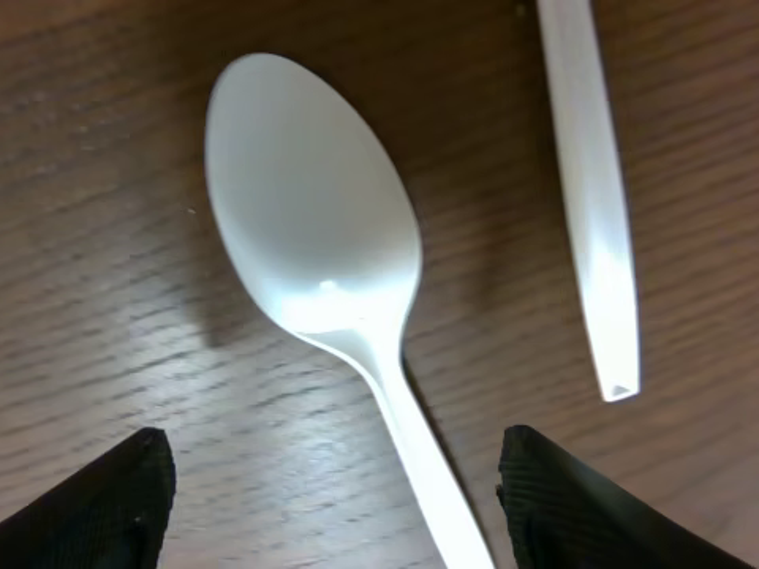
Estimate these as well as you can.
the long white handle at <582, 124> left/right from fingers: 4.9 cm to the right
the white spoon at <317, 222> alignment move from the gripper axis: 0.2 cm to the left and 4.1 cm up
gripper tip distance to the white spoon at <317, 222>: 4.7 cm
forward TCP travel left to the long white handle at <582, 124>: 3.0 cm
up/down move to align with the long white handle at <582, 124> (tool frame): 5.8 cm up
